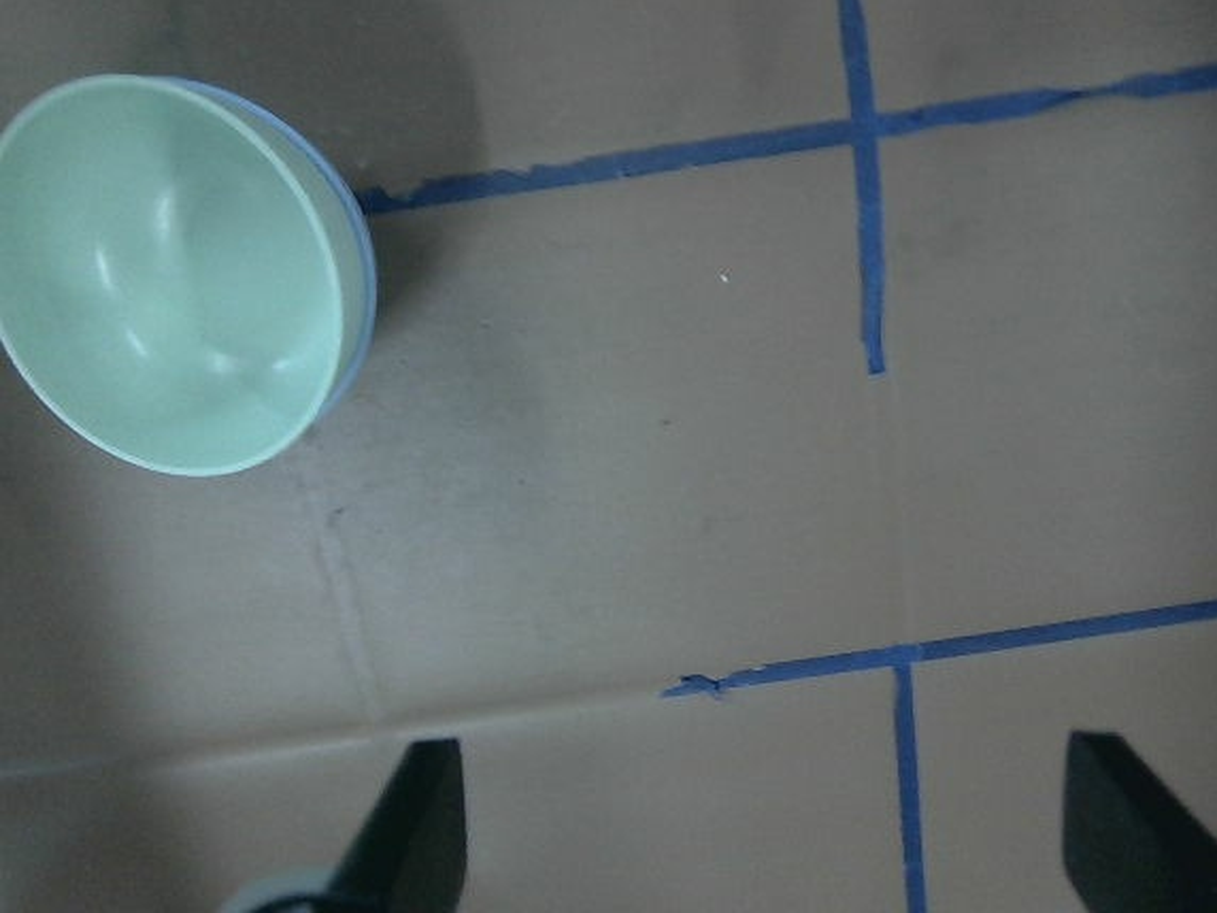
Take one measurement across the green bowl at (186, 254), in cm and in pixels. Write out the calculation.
Actual size ~ 13.6 cm
Edges: (187, 84), (187, 473)
Size in the image = 473 - 84 = 389 px
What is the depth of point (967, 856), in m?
0.493
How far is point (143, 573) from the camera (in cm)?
43.1
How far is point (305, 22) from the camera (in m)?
0.369
